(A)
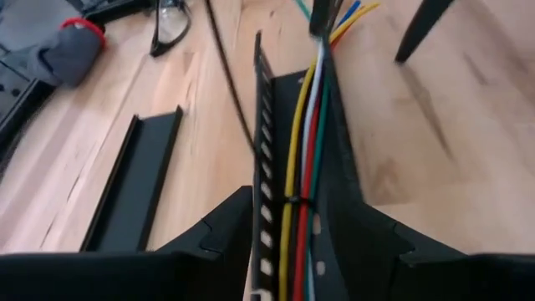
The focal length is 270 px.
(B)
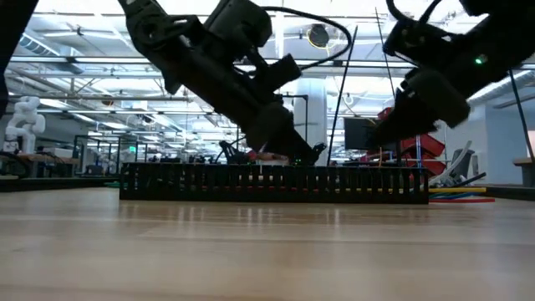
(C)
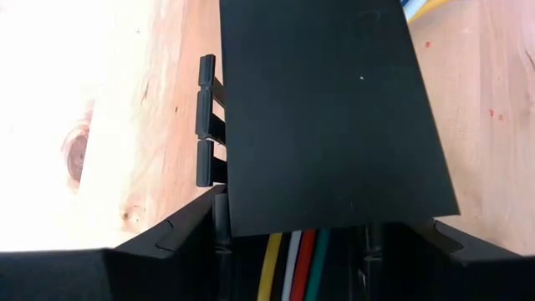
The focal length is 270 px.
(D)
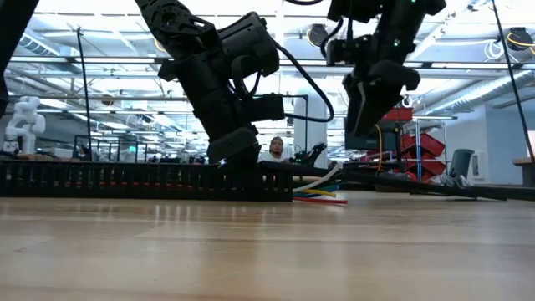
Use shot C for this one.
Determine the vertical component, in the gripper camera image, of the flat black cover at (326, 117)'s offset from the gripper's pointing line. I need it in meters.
up by 0.039
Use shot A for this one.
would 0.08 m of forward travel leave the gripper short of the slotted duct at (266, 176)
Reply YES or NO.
NO
